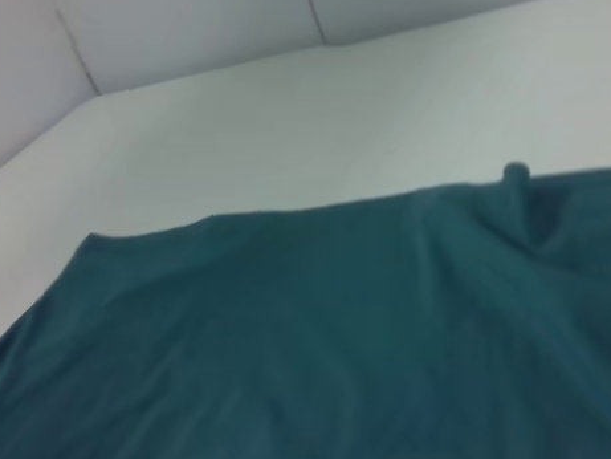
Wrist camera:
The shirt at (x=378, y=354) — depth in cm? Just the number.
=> 44.4
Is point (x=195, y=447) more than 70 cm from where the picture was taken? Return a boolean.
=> false
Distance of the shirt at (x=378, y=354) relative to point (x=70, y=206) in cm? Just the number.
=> 48.5
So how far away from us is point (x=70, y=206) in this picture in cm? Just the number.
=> 82.9
